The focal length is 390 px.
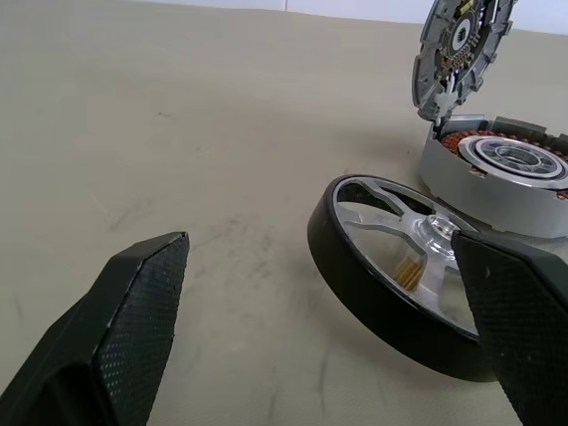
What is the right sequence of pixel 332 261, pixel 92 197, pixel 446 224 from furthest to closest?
pixel 92 197 → pixel 446 224 → pixel 332 261

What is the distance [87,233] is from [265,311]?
0.084 m

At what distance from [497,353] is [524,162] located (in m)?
0.168

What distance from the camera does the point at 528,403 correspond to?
7.2cm

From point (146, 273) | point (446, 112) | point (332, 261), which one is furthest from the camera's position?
point (446, 112)

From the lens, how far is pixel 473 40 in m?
0.216

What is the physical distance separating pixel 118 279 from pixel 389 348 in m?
0.094

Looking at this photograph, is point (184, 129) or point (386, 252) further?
point (184, 129)

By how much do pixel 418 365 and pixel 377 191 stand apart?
0.065 m

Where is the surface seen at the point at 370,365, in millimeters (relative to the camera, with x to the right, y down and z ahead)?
(28, 49, 124)

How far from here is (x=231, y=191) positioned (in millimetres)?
199

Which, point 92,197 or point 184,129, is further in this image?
point 184,129

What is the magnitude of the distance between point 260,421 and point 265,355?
0.021 metres

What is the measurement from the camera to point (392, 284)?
0.345 ft

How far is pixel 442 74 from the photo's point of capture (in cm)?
21.1

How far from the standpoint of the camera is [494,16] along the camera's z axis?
0.699ft

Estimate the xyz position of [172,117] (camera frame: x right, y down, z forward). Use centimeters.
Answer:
(-7.7, -6.6, 27.1)

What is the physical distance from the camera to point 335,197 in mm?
135

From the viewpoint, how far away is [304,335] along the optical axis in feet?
0.430

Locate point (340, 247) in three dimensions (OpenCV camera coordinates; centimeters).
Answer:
(1.7, 1.0, 11.6)

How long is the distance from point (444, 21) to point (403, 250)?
4.44 inches

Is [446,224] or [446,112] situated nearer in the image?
[446,224]

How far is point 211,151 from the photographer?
23.4 centimetres
